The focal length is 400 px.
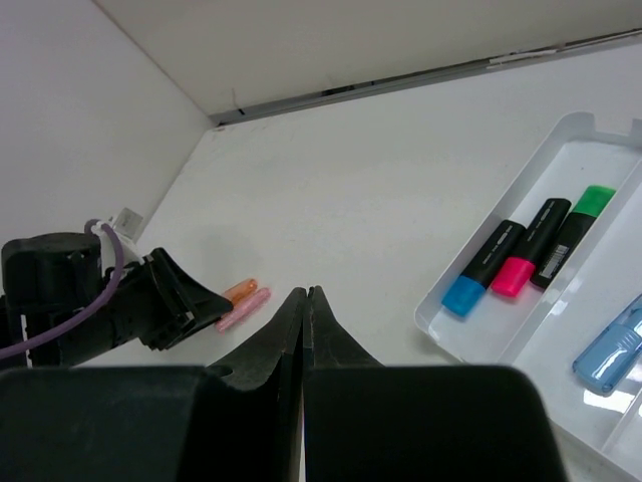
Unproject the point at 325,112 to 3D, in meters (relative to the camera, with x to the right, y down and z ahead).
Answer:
(0.004, -0.222, 0.673)

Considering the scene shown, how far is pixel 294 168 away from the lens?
632 millimetres

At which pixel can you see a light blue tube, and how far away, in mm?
[607, 346], 282 mm

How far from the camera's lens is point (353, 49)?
24.29 inches

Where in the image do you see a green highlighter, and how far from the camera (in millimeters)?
[580, 221], 336 millimeters

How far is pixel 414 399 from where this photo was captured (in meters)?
0.032

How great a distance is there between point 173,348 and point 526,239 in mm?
461

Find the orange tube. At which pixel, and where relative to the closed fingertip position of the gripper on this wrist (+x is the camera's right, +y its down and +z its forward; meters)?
(241, 289), offset (-0.102, 0.041, 0.373)

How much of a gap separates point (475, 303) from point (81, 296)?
13.66 inches

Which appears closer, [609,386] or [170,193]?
[609,386]

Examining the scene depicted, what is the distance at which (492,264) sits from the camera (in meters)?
0.360

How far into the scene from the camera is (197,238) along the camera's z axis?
2.189 feet

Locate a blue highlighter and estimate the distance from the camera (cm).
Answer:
[479,276], 35.8 cm

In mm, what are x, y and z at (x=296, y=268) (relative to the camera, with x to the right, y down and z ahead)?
(-34, 31, 509)

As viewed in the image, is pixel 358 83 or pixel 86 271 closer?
pixel 86 271

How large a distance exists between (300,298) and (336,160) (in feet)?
1.573

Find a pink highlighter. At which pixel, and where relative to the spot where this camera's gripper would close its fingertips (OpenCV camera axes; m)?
[527, 261], offset (0.182, -0.004, 0.191)

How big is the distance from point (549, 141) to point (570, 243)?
115 mm

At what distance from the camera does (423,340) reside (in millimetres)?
371

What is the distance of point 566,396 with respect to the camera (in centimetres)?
28.9

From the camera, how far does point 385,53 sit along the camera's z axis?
603 mm
